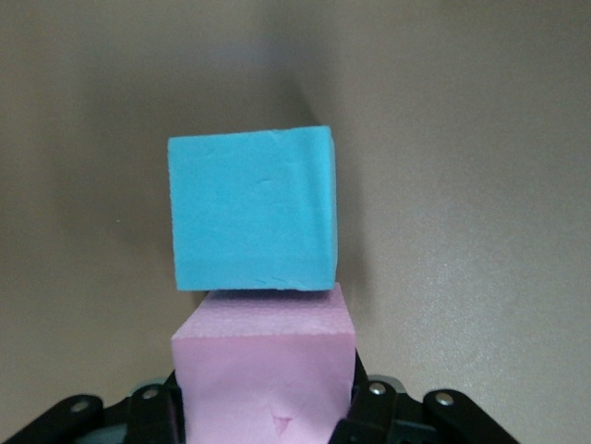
1. What's the distance to the pink cube at (262, 370) from the camera position? Roughly is fine. Tell me briefly.
Roughly 11 cm.
2. What's the distance to pixel (513, 402) from the camera position? Roughly is fine. Tell me briefly.
Roughly 18 cm.
3. What's the distance to the blue cube at (251, 207) from the camera position? Roughly is fine. Tell me briefly.
Roughly 13 cm.
